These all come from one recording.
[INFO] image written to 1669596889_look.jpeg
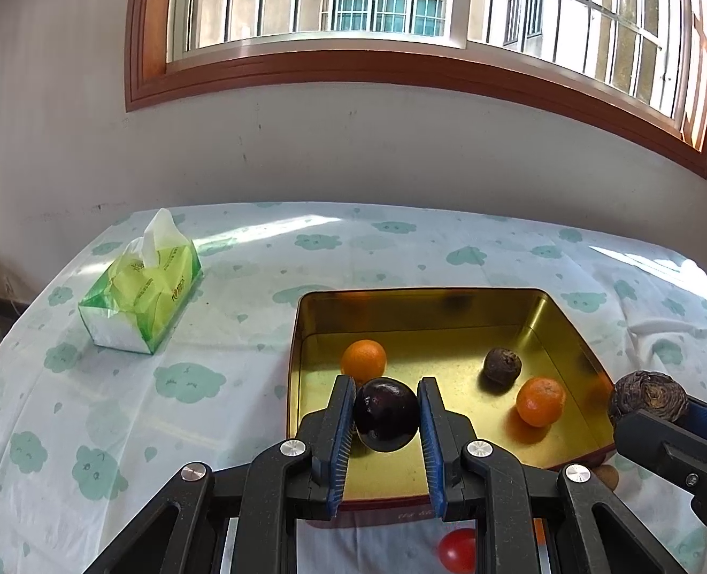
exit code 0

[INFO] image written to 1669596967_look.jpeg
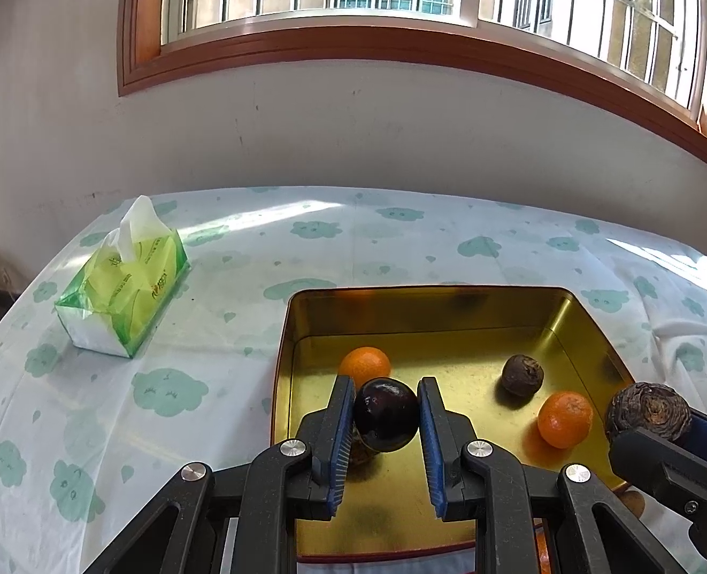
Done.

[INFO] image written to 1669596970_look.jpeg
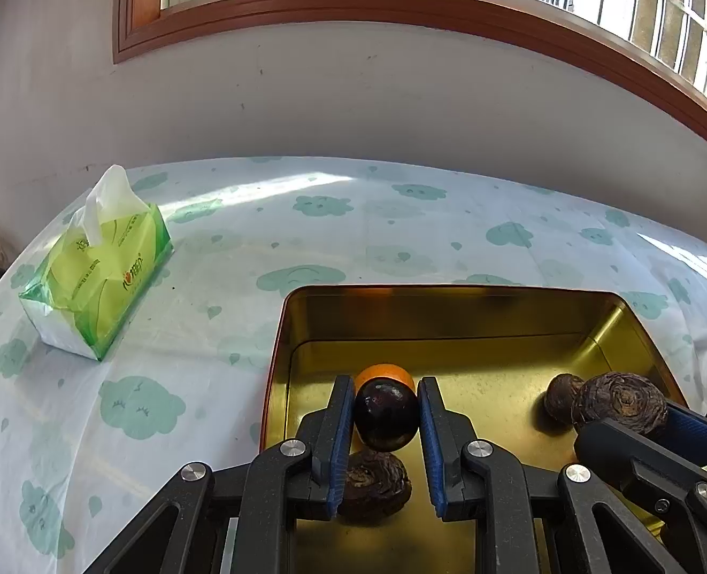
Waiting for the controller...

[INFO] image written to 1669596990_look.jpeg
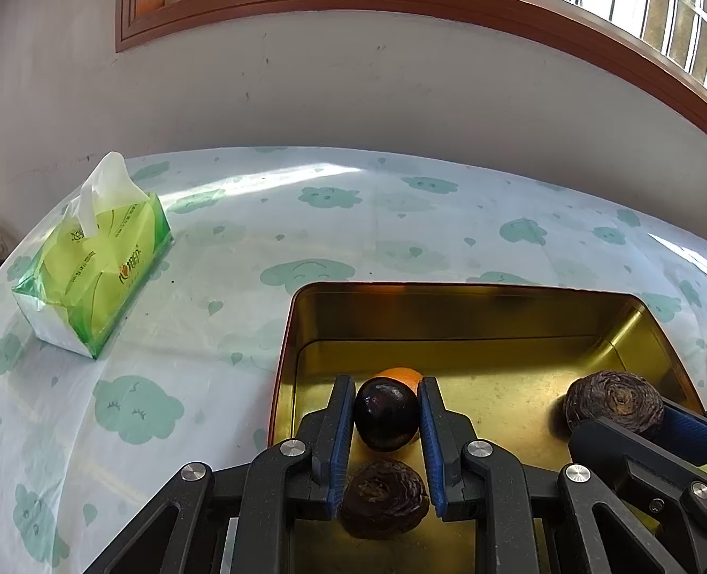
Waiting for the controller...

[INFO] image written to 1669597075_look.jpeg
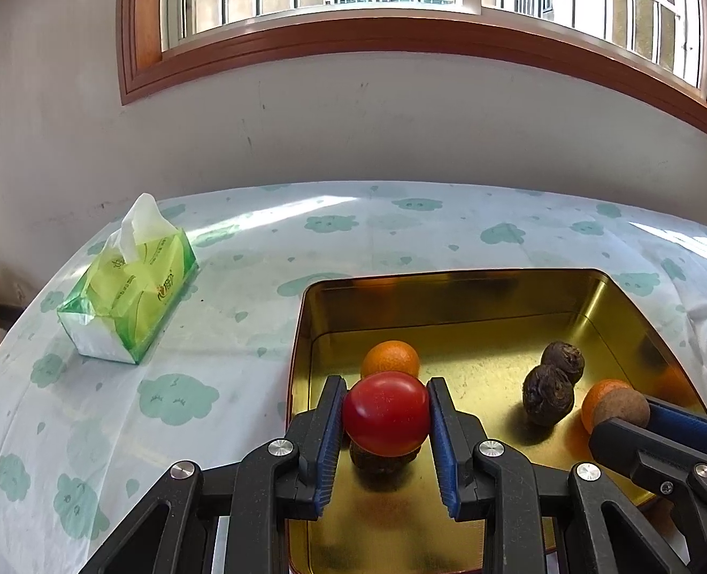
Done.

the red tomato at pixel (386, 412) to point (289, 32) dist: 24.4in
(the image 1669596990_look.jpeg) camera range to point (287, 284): 9.3in
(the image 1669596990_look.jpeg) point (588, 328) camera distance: 7.5in
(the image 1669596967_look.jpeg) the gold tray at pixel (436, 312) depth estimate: 10.0in
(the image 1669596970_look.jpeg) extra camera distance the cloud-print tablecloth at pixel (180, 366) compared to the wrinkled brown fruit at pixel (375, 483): 2.8in
